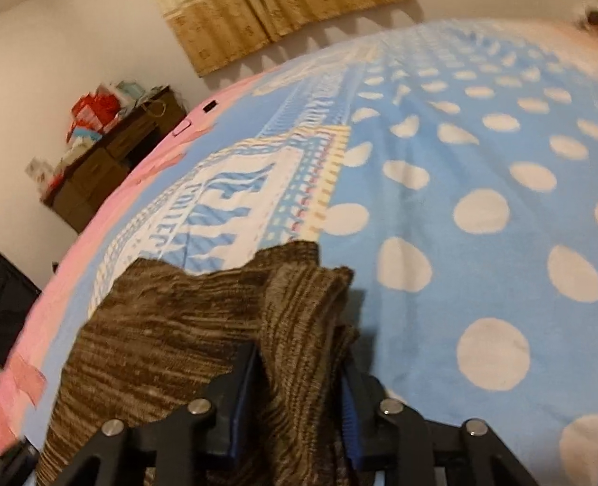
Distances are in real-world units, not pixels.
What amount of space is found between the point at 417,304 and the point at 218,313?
0.293 feet

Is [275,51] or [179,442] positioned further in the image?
[275,51]

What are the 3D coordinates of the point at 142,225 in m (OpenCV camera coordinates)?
(-0.208, -0.028, 0.349)

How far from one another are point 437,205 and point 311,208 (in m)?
0.085

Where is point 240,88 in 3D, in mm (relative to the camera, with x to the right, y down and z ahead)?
(-193, -536, 881)

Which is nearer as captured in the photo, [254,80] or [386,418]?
[386,418]

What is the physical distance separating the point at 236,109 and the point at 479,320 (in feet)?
2.134

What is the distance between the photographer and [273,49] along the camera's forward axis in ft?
5.423

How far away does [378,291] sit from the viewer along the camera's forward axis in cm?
13.1

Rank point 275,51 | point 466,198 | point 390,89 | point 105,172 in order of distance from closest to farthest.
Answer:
point 466,198, point 390,89, point 105,172, point 275,51

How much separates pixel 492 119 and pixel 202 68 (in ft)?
7.070

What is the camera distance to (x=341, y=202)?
190mm

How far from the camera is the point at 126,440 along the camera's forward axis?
0.053m

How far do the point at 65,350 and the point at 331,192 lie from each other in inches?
13.05

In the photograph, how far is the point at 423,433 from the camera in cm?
5.8

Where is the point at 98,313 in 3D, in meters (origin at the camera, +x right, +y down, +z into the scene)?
(-0.136, 0.043, 0.160)

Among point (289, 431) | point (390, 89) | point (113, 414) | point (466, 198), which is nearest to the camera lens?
point (289, 431)

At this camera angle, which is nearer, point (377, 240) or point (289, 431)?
point (289, 431)

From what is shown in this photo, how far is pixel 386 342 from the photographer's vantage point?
0.369ft

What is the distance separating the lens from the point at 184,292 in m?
0.141

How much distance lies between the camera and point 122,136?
1.590 meters

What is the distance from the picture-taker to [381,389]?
0.081 metres

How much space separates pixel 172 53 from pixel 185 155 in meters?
1.946
